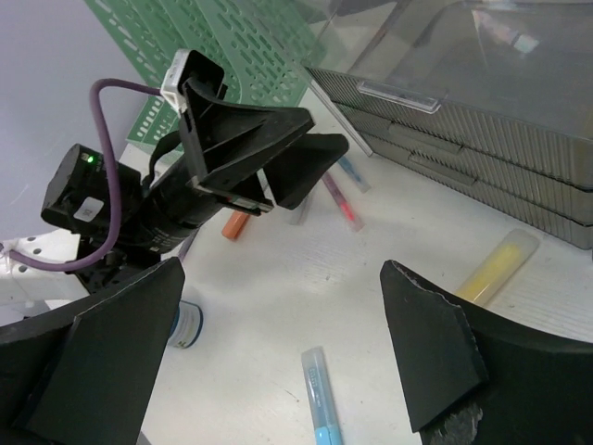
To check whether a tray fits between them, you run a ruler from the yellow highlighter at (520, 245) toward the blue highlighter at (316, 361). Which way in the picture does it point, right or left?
left
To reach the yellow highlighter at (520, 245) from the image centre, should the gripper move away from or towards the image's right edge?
towards
